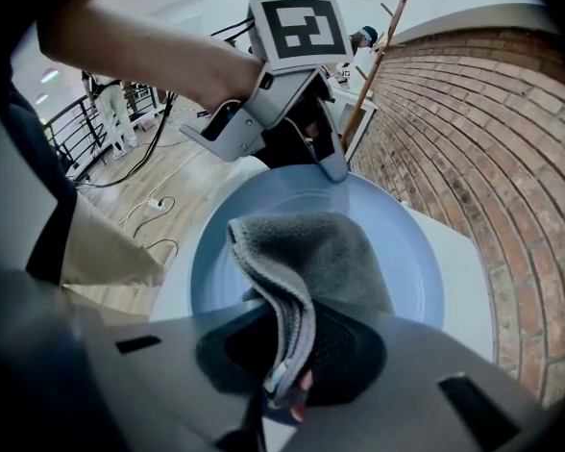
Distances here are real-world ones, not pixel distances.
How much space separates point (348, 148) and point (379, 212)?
167.7 centimetres

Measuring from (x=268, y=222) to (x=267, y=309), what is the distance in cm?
6.0

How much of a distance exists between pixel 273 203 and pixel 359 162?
140.3 cm

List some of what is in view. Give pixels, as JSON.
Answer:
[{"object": "folded grey cloth", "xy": [312, 263]}]

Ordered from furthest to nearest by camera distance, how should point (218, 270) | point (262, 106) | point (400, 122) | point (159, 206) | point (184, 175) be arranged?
point (184, 175) > point (159, 206) > point (400, 122) > point (218, 270) > point (262, 106)

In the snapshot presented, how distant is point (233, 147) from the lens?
12.0cm

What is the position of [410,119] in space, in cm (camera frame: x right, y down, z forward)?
(72.3, -61.1, 52.7)

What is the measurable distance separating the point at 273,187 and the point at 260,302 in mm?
117

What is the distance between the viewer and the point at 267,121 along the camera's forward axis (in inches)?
3.76

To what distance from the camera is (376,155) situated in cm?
90.4

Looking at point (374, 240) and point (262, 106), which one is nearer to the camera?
point (262, 106)

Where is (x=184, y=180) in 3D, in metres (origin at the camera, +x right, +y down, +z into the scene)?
(-0.875, -0.401, 1.135)

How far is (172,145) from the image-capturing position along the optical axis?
1.367 meters

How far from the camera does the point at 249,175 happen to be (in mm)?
189

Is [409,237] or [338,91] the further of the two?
[338,91]

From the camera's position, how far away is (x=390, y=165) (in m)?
0.707

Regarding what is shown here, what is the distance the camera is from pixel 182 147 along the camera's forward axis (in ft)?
4.470

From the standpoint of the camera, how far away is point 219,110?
0.098 m
